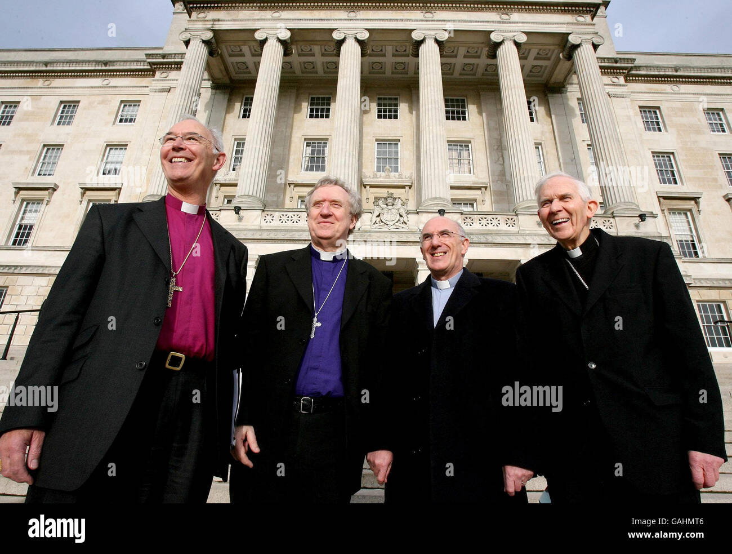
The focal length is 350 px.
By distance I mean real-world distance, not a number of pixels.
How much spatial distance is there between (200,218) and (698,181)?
93.8ft

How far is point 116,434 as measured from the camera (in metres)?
1.93

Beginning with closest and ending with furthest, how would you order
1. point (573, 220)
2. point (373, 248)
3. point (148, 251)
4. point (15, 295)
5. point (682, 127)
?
point (148, 251), point (573, 220), point (373, 248), point (15, 295), point (682, 127)

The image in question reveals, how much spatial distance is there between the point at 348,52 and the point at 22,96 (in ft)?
76.7

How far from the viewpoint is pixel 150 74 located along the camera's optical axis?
24.3m

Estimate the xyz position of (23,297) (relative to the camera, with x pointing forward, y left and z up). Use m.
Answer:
(18.98, 18.40, -1.09)

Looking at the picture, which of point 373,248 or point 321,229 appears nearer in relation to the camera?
point 321,229

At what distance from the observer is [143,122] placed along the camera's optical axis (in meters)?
23.0

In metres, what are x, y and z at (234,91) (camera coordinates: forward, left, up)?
(23.31, 8.67, 12.26)

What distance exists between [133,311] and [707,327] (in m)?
24.1

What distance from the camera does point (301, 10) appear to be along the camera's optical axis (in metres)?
19.9

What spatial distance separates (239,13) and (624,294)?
24617mm

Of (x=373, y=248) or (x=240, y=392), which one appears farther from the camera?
(x=373, y=248)

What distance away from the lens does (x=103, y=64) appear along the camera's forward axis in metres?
24.7

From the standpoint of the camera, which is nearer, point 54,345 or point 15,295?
point 54,345

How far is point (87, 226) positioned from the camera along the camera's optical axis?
2363 mm

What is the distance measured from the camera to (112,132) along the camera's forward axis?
905 inches

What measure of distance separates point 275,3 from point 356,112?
901cm

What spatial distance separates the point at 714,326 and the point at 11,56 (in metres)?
48.8

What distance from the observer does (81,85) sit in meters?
24.5

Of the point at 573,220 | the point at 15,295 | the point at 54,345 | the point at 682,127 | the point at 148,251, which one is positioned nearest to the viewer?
the point at 54,345

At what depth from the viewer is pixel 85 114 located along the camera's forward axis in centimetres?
2362

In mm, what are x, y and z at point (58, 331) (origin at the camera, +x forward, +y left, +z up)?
(1998, 1739, -306)
